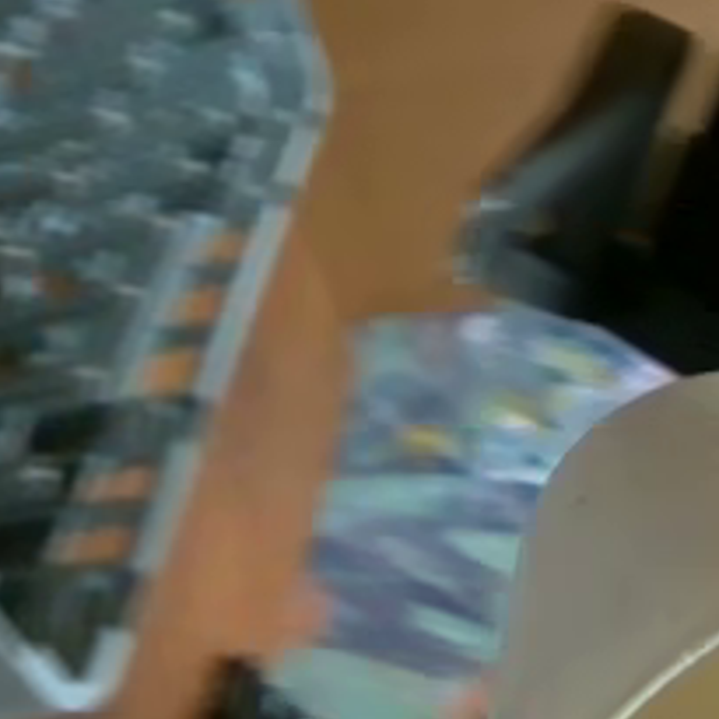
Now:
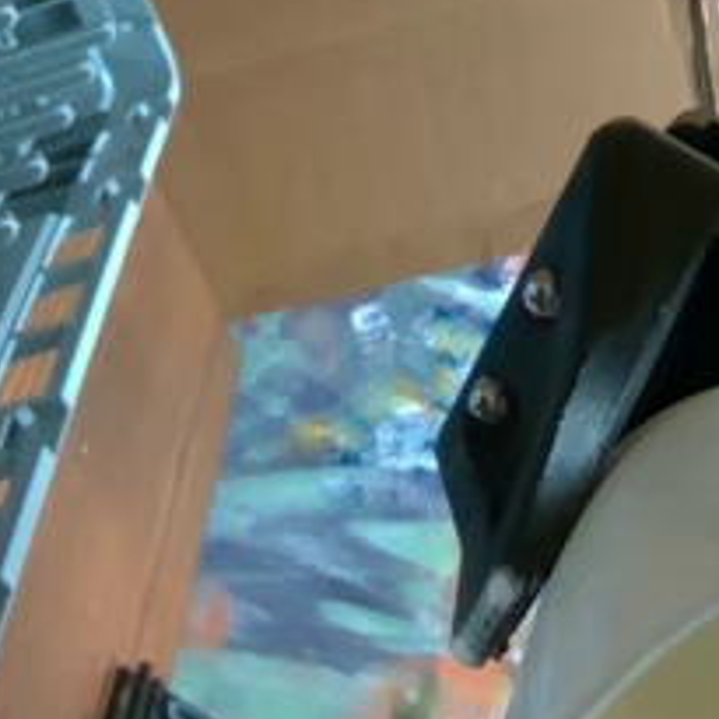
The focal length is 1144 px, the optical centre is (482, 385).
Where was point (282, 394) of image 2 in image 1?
[392, 400]
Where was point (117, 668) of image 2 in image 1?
[221, 658]
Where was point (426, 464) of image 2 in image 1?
[527, 478]
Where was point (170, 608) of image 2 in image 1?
[271, 603]
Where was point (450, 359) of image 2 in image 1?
[561, 378]
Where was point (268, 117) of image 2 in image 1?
[403, 129]
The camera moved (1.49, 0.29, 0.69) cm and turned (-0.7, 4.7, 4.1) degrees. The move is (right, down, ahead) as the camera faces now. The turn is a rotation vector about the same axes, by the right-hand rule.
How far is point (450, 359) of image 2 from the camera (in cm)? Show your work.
Match in image 1: (561, 378)
Lens distortion: small
Without the rotation = (561, 378) rotated by (0.7, -4.7, -4.1) degrees = (466, 362)
Disparity in x = 466 - 450 = 16 px
Pixels from centre = 466 - 482 = -16 px
Depth = (focal length * move right - pixels from centre * move ahead) / disparity = (1144 * 1.49 - (-16) * 0.69) / 16 = (1704.56 - (-11.04)) / 16 = 1715.6 / 16 = 107.2 cm
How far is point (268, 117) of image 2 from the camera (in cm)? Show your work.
Match in image 1: (403, 129)
Lens distortion: small
Without the rotation = (403, 129) rotated by (0.7, -4.7, -4.1) degrees = (289, 121)
Disparity in x = 289 - 268 = 21 px
Pixels from centre = 289 - 482 = -193 px
Depth = (focal length * move right - pixels from centre * move ahead) / disparity = (1144 * 1.49 - (-193) * 0.69) / 21 = (1704.56 - (-133.17)) / 21 = 1837.73 / 21 = 87.5 cm
